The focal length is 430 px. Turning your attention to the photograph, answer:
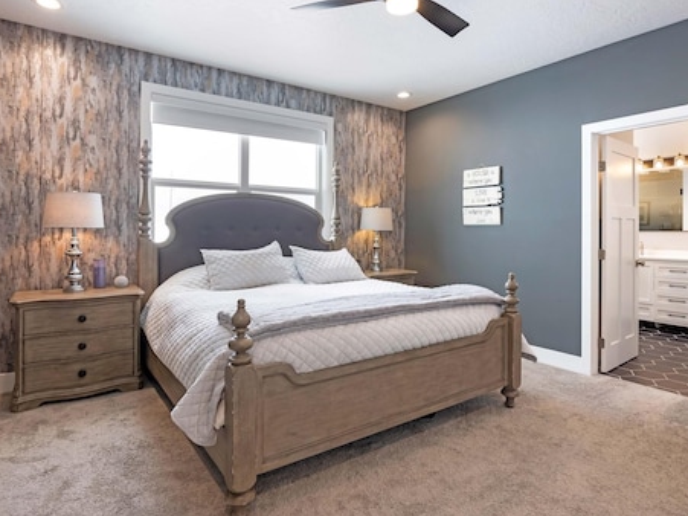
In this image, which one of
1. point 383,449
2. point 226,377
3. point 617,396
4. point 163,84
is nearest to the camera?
point 226,377

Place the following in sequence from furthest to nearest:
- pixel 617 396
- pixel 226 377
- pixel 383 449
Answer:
pixel 617 396
pixel 383 449
pixel 226 377

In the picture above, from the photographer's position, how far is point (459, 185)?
15.4 ft

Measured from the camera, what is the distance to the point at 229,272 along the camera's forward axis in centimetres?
349

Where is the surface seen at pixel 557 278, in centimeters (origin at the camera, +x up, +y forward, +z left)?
(-18, 383, -192)

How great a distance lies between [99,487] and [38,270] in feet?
6.45

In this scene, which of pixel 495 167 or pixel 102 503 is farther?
pixel 495 167

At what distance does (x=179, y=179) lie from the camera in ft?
13.0

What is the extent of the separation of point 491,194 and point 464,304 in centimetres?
200

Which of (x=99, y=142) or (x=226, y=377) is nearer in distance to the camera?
(x=226, y=377)

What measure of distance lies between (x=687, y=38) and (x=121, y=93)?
433 centimetres

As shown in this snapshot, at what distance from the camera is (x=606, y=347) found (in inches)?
145

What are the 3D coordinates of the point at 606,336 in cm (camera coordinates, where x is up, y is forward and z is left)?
(-67, 370, -226)

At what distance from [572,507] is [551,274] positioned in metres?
2.39

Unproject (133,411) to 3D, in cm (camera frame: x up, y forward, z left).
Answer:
(-99, 290, 137)

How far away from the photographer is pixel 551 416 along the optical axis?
278cm

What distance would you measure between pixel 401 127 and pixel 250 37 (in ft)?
8.25

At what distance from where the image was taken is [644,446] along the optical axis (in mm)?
2382

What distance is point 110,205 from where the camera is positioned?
354cm

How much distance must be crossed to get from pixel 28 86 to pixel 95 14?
77cm

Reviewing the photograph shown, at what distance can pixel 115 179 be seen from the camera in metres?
3.55

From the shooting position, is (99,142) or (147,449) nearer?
(147,449)

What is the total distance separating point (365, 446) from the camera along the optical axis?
2403mm
